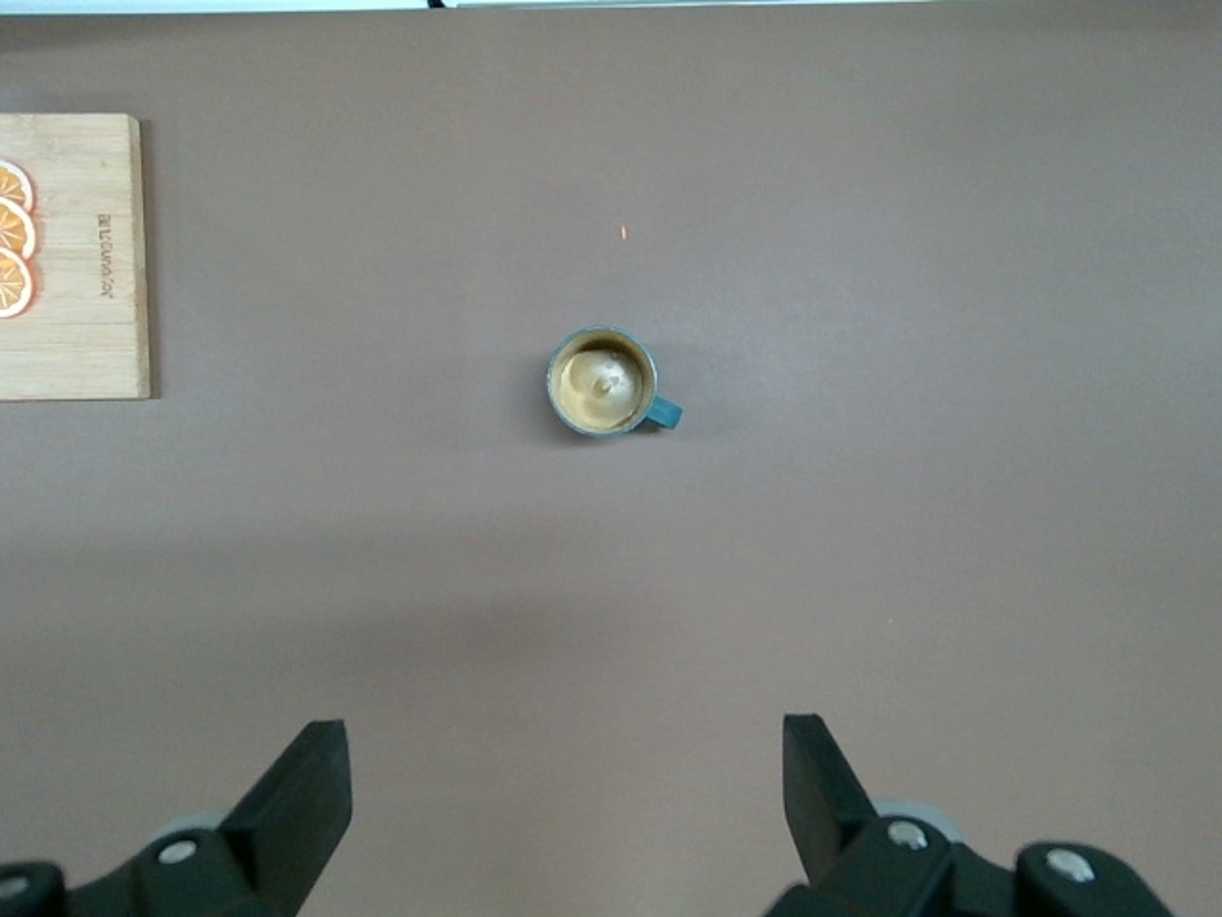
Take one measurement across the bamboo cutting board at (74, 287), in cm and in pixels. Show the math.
Physical size ≈ 23.5 cm
Edge pixels: (74, 115), (74, 398)
Size in the image = 398 − 115 = 283 px
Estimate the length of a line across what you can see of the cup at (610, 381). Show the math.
Physical size ≈ 9.0 cm
Edge pixels: (602, 325), (619, 434)
Size in the image = √((619 − 602)² + (434 − 325)²) = 110 px
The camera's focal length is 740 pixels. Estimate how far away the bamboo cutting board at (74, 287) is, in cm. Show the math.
Depth = focal length × physical size ÷ size in the image = 740 × 23.5 ÷ 283 = 61.4 cm
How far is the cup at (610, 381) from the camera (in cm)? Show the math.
Depth = focal length × physical size ÷ size in the image = 740 × 9.0 ÷ 110 = 60.5 cm
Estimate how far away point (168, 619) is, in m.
0.652
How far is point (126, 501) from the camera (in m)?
0.645
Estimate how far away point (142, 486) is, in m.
0.645
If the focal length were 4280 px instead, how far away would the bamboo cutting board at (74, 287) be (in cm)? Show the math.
Depth = focal length × physical size ÷ size in the image = 4280 × 23.5 ÷ 283 = 355.4 cm
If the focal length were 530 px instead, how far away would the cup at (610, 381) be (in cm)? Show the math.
Depth = focal length × physical size ÷ size in the image = 530 × 9.0 ÷ 110 = 43.4 cm
